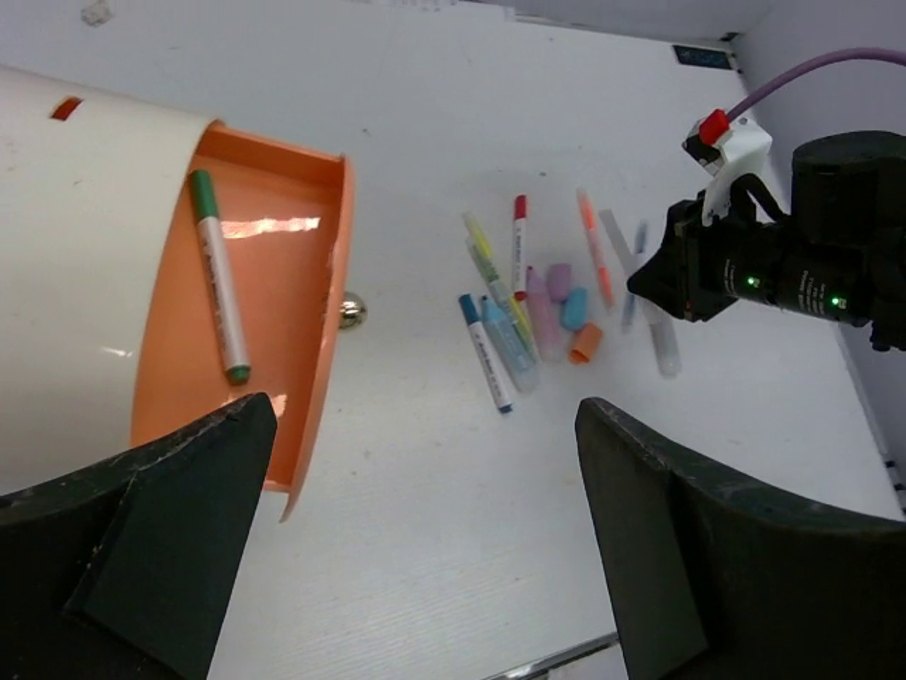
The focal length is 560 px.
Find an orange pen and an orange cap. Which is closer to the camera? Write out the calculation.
Orange pen: at (586, 208), depth ≈ 64.2 cm
Orange cap: at (586, 340), depth ≈ 57.6 cm
Compare the depths: 57.6 < 64.2
Closer to the camera: orange cap
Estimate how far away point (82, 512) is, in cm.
7.5
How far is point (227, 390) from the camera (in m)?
0.290
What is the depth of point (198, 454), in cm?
10.8
